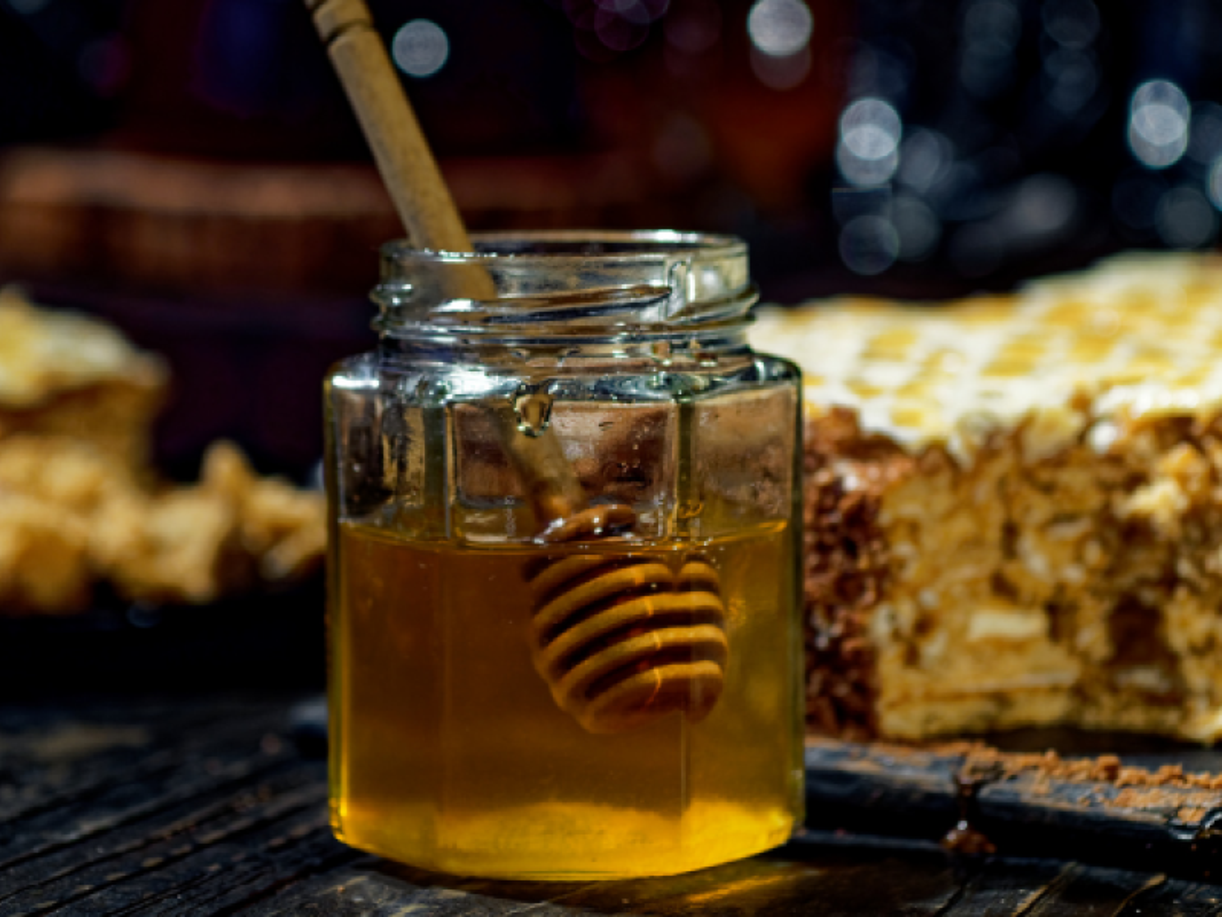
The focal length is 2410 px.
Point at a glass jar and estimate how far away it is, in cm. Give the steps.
Pixel: (564, 563)
Edges: (564, 874), (568, 233)
Span in pixels = sqrt((568 - 564)^2 + (874 - 233)^2) = 641 px
Real span: about 8.4 cm
Depth = focal length * real span / span in pixels = 2410 * 8.4 / 641 = 31.6 cm
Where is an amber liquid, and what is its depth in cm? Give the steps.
Pixel: (529, 757)
Edges: (332, 693), (799, 752)
Span in pixels = sqrt((799 - 332)^2 + (752 - 693)^2) = 471 px
Real span: about 6.2 cm
Depth = focal length * real span / span in pixels = 2410 * 6.2 / 471 = 31.7 cm
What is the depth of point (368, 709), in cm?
32.9
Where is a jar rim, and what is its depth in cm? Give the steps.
Pixel: (581, 245)
Edges: (382, 251), (746, 245)
Span in pixels = sqrt((746 - 382)^2 + (251 - 245)^2) = 364 px
Real span: about 5.3 cm
Depth = focal length * real span / span in pixels = 2410 * 5.3 / 364 = 35.1 cm
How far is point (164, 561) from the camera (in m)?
0.445
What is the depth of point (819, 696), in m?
0.372
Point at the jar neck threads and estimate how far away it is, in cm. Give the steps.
Pixel: (572, 292)
Edges: (373, 295), (755, 289)
Span in pixels = sqrt((755 - 373)^2 + (295 - 289)^2) = 382 px
Real span: about 5.0 cm
Depth = focal length * real span / span in pixels = 2410 * 5.0 / 382 = 31.5 cm
